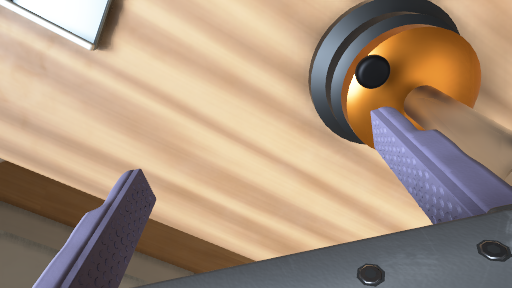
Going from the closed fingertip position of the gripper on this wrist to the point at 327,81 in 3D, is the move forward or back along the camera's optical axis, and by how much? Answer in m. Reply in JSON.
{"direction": "forward", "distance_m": 0.148}

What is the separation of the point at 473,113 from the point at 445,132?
0.060 ft

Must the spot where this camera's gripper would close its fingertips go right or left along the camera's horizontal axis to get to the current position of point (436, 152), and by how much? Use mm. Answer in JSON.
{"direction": "right", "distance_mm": 58}

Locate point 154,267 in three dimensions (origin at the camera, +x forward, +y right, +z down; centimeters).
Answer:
(145.7, -46.9, 57.1)

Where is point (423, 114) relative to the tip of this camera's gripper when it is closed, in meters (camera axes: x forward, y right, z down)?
(0.069, 0.117, -0.027)

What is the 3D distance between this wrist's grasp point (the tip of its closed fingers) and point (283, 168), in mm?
228

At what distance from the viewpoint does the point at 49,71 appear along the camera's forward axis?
321 millimetres

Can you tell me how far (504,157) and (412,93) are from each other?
0.099m

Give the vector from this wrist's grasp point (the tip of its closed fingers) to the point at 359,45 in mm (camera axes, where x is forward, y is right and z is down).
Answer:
(115, 88, -90)

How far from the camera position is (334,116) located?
0.312m

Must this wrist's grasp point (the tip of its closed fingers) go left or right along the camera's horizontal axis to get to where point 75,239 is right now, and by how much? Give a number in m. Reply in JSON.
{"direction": "left", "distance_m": 0.065}

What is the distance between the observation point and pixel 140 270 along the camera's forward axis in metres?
1.408

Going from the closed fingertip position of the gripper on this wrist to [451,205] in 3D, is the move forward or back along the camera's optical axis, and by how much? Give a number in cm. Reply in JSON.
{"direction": "back", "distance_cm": 6.6}

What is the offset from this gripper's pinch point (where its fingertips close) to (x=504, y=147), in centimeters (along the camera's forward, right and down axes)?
(0.5, 12.4, -0.5)

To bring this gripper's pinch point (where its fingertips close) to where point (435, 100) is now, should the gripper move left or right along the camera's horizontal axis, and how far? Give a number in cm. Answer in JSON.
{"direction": "right", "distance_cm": 12.4}

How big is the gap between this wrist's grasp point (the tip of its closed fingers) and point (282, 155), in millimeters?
219

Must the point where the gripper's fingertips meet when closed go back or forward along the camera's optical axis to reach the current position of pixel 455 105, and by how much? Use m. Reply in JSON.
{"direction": "forward", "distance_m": 0.051}

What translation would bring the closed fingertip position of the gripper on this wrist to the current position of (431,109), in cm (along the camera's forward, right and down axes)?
(6.2, 11.9, -3.0)

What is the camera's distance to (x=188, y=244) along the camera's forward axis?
146.4cm

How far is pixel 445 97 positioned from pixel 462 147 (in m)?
0.051
